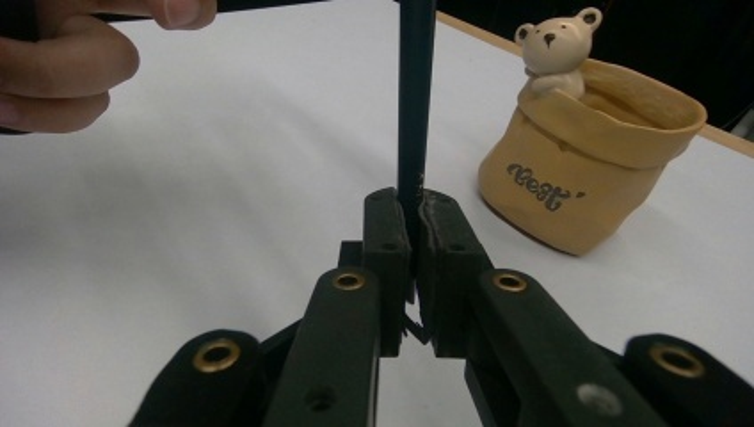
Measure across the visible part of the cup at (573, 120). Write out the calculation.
Real size ≈ 9.9 cm
Opposite edges: (493, 208), (624, 67)
Apparent size = √((624 − 493)² + (208 − 67)²) = 192 px
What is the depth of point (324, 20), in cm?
43.6
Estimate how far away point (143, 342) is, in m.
0.15
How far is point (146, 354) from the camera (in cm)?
14.3
